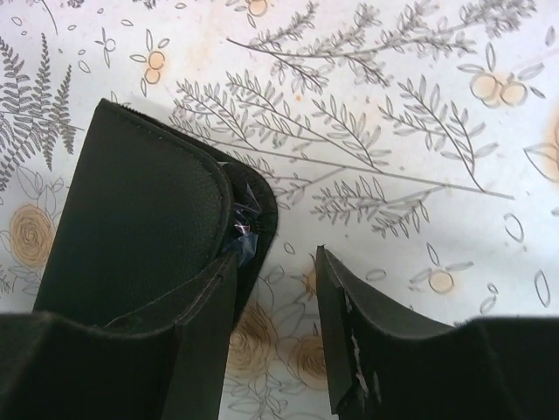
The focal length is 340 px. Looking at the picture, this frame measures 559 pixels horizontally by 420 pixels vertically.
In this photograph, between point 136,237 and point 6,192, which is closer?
point 136,237

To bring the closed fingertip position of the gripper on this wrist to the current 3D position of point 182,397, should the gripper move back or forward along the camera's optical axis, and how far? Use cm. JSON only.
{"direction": "back", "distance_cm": 7.9}

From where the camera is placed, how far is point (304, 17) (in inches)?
5.83

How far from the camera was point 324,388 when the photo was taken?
156mm

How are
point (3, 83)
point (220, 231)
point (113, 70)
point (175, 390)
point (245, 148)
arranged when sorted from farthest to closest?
point (3, 83), point (113, 70), point (245, 148), point (220, 231), point (175, 390)

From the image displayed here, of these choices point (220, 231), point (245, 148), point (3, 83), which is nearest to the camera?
point (220, 231)

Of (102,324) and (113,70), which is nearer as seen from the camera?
(102,324)

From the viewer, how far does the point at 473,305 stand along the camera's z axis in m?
0.134

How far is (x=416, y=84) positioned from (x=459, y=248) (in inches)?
2.64

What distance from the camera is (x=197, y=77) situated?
0.545 feet

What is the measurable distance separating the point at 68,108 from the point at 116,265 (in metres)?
0.103

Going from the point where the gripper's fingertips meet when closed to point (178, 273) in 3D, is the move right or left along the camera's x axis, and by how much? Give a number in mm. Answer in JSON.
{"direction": "left", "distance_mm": 40}

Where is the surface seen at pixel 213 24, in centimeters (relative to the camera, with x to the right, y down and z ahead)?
(-3.2, -9.0, 16.2)

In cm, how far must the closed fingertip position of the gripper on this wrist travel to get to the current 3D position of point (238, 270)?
1.8

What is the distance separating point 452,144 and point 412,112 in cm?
2.0

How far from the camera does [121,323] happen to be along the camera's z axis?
0.073m

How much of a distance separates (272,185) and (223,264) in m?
0.049

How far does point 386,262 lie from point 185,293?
0.086 m

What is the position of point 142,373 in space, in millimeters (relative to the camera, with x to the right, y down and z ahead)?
(-21, 25, 53)

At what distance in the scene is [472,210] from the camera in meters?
0.132

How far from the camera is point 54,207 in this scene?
7.94 inches

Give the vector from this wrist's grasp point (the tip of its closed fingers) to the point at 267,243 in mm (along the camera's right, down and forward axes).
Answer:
(-4, -5, 10)

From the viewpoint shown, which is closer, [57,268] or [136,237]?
[136,237]

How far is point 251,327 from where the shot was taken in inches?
6.53

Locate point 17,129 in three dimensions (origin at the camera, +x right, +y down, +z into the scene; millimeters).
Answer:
(-160, -51, 207)

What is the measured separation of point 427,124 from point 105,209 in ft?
0.474

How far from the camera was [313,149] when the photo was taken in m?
0.151
